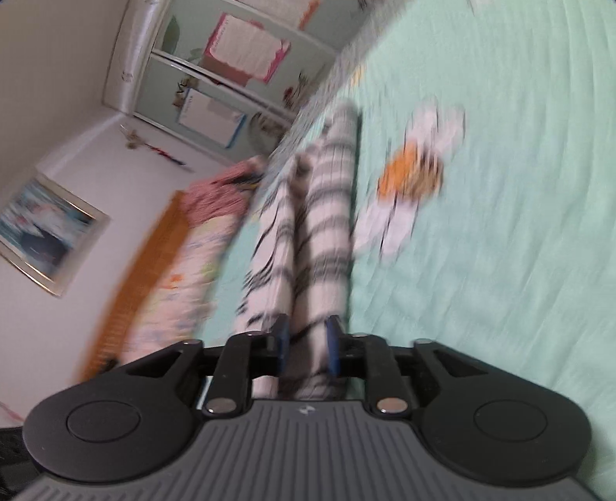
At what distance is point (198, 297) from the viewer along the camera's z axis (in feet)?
3.551

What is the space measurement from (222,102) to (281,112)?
1.764ft

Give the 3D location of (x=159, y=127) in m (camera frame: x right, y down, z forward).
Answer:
(-1.457, -1.206, 2.410)

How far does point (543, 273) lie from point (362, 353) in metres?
0.071

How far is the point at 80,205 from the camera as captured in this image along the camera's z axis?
1.594 m

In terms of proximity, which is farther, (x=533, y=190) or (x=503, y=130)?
(x=503, y=130)

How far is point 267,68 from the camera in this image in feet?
6.538

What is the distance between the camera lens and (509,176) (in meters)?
0.108

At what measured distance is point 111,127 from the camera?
2085 mm

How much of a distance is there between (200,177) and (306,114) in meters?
1.533

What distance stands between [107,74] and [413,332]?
3.208 meters

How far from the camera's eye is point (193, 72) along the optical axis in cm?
202.1

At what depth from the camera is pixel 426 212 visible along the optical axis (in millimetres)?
159

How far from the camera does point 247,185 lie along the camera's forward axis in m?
1.563

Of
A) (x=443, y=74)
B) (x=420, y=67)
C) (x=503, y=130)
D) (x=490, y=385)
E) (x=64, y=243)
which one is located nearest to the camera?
(x=490, y=385)

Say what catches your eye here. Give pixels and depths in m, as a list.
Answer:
- wardrobe doors (199, 76): 2.052 m
- wooden headboard (144, 263): 1.587 m
- floral pillow (178, 270): 1.173 m

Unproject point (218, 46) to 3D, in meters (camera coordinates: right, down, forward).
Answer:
(-0.730, -1.657, 1.848)

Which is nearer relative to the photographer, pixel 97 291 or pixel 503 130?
pixel 503 130
